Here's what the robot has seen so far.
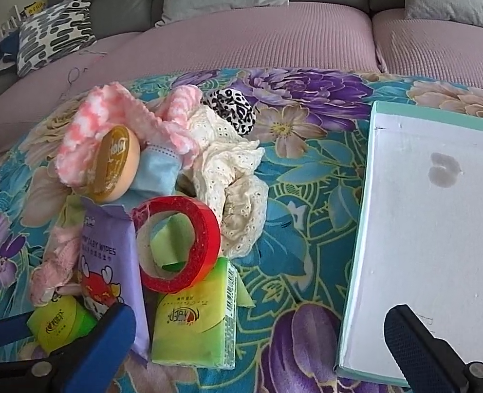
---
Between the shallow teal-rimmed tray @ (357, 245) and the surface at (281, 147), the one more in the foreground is the shallow teal-rimmed tray @ (357, 245).
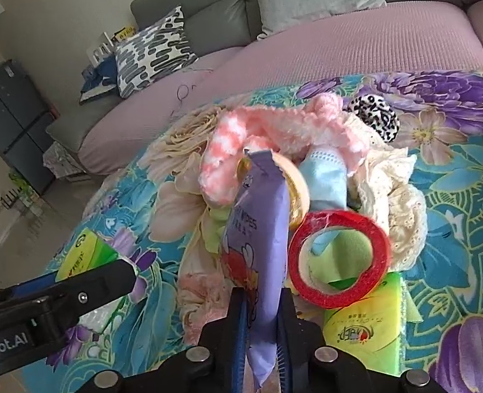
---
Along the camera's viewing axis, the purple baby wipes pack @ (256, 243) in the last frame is 11 centimetres out.
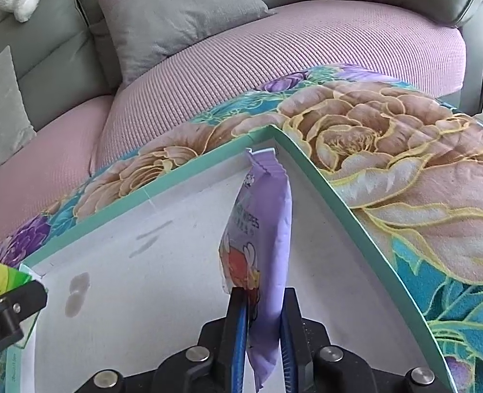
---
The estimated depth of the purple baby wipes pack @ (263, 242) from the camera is 10 centimetres.
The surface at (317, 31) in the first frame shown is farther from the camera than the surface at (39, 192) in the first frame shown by 19 centimetres.
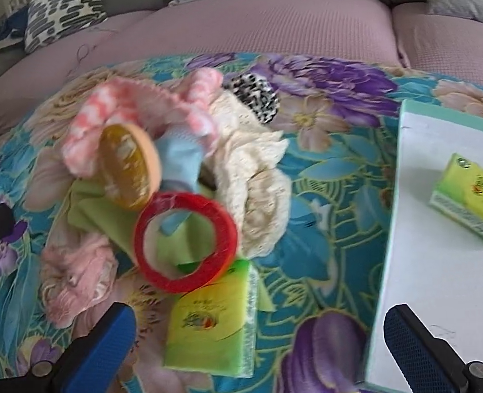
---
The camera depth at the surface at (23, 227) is 26 centimetres.
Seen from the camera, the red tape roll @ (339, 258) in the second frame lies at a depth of 18 centimetres.
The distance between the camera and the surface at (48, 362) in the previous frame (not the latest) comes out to 19 centimetres.
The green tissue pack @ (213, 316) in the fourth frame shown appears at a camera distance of 15 centimetres.
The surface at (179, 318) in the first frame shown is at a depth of 16 centimetres.
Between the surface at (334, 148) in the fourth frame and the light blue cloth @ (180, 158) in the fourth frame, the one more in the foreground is the light blue cloth @ (180, 158) in the fourth frame.
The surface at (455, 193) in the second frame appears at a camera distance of 19 centimetres.
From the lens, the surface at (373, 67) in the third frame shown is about 44 centimetres away.
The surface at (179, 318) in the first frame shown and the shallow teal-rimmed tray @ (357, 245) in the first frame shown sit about 11 centimetres from each other.
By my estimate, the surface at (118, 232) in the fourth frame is 19 centimetres from the camera.
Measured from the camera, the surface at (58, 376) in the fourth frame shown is 6 centimetres away.
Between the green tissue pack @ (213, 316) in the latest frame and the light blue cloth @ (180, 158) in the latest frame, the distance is 9 centimetres.
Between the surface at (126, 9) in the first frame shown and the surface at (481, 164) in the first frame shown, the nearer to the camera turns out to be the surface at (481, 164) in the first frame shown.
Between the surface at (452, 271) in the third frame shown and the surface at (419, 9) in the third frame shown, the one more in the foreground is the surface at (452, 271) in the third frame shown.
